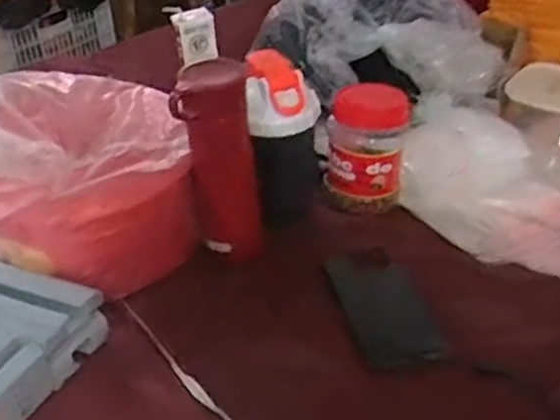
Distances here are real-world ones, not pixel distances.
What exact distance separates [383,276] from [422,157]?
0.622 feet

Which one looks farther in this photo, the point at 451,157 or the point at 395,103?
the point at 451,157

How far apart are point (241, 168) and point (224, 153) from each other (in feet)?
0.12

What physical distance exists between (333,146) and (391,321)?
0.736ft

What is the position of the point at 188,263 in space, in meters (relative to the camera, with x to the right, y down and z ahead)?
(-0.105, 0.062, 0.842)

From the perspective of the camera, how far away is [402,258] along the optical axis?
857mm

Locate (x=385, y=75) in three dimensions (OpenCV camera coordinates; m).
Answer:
(0.171, -0.219, 1.182)

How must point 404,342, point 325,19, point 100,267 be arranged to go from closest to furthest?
point 404,342
point 100,267
point 325,19

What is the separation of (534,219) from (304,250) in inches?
11.21

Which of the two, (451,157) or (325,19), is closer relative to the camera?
(451,157)

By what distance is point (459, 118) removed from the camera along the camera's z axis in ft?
3.49

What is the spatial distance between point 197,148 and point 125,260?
22.3 centimetres

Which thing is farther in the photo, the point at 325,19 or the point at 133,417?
the point at 325,19

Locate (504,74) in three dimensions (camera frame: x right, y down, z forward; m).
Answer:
(0.330, -0.199, 1.065)

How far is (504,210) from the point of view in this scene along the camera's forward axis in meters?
0.91

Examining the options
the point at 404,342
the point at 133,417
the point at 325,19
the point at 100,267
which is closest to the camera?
the point at 133,417

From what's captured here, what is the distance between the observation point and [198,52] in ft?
3.87

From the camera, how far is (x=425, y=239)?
2.883ft

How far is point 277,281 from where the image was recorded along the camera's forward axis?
0.86 m

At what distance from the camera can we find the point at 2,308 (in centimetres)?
69.1

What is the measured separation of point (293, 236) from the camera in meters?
0.89

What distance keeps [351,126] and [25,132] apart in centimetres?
36.2

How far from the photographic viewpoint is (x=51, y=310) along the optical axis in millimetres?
689
